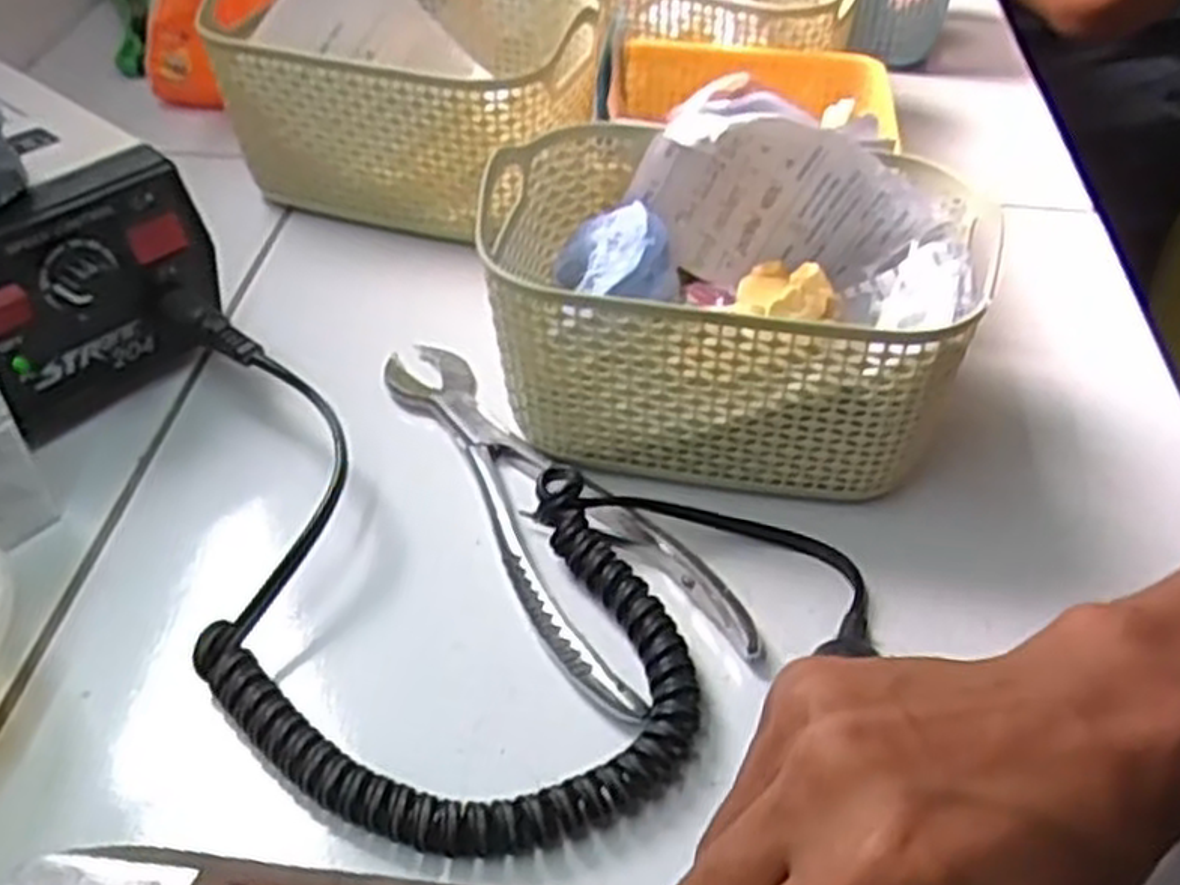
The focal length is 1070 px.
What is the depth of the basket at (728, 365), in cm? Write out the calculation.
Opposite edges: (482, 273), (999, 273)
Real size across the line of sight ≈ 18.9 cm
Size in pixels = 999 - 482 = 517 px
Depth = focal length × real size / size in pixels = 1070 × 18.9 / 517 = 39.1 cm
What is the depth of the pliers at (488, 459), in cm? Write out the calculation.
Opposite edges: (433, 346), (757, 671)
Real size across the line of sight ≈ 16.1 cm
Size in pixels = √((757 - 433)² + (671 - 346)²) = 459 px
Depth = focal length × real size / size in pixels = 1070 × 16.1 / 459 = 37.5 cm
